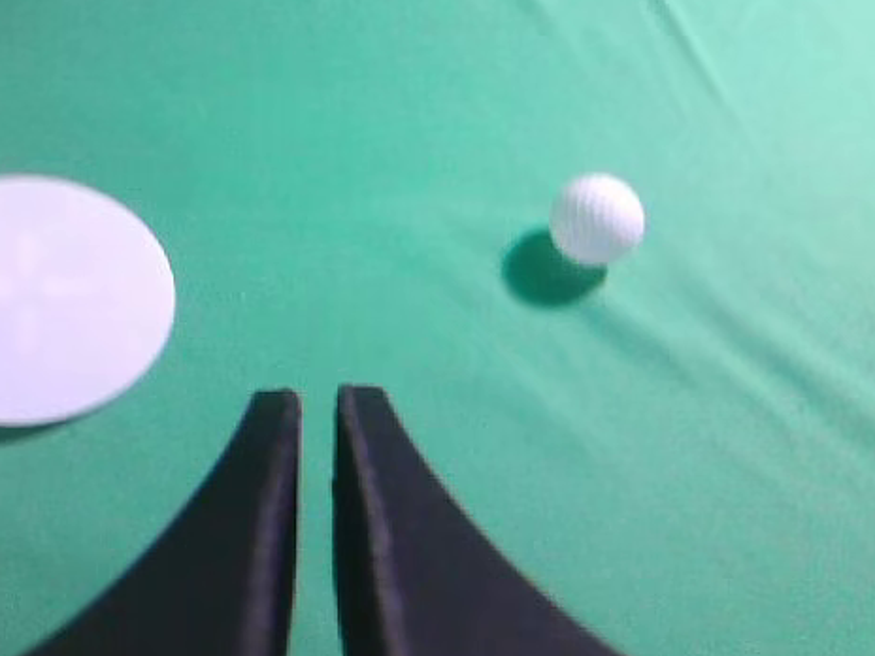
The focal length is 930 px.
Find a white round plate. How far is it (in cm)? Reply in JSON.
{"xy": [16, 295], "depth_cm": 37.4}
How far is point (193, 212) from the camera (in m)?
0.42
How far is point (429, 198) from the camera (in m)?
0.45
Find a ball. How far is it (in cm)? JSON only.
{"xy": [598, 219], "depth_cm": 40.0}
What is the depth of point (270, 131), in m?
0.47
